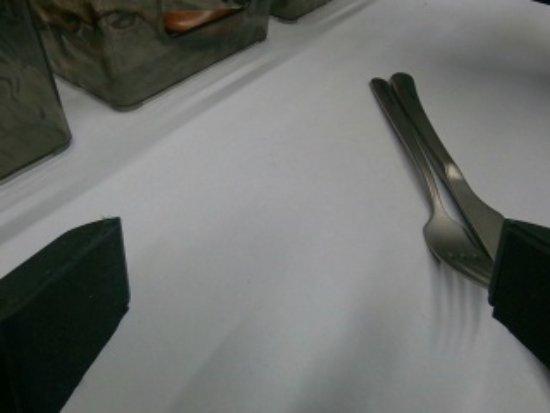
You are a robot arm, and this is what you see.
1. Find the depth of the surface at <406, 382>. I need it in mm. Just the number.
131
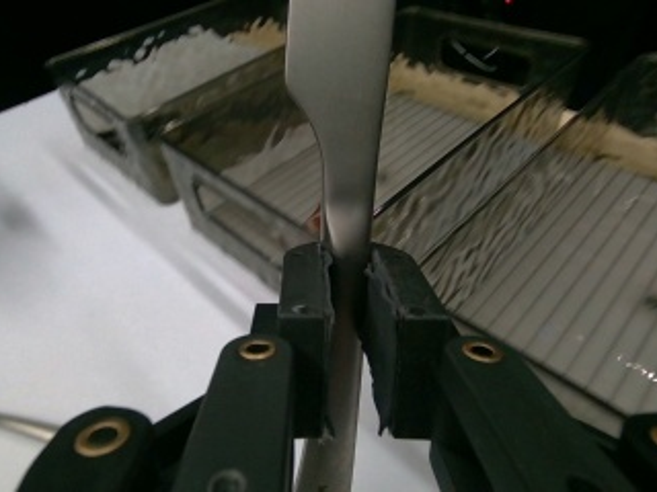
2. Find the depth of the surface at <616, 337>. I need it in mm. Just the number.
238
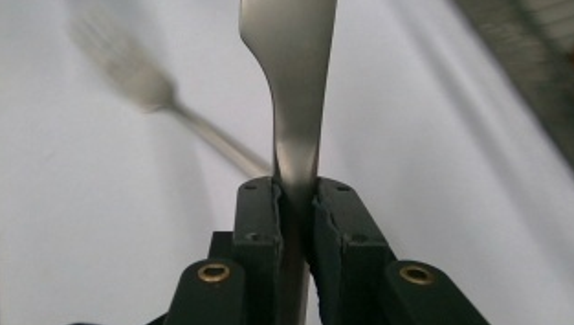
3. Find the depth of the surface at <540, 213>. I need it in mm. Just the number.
179
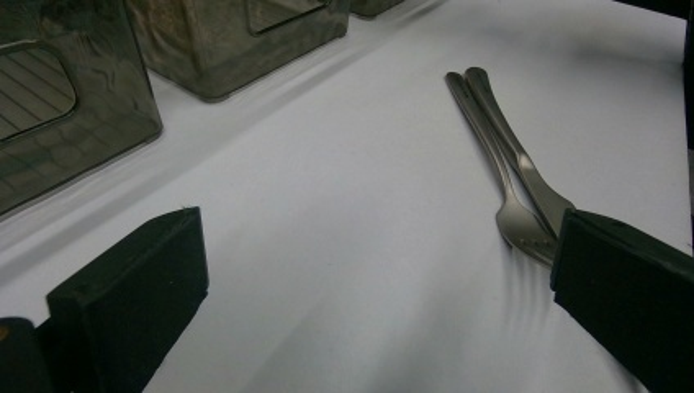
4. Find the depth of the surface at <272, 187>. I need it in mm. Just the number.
178
